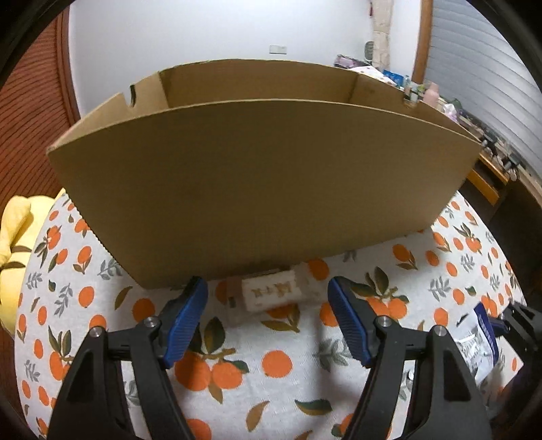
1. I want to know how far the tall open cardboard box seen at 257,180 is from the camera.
About 8.3 centimeters
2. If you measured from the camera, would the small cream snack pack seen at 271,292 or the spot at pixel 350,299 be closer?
The spot at pixel 350,299
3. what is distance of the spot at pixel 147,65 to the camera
About 114.5 centimeters
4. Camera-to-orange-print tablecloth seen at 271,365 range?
About 10.9 centimeters
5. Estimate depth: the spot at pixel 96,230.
About 7.9 centimeters
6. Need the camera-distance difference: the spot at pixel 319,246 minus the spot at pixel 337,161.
About 6.0 centimeters
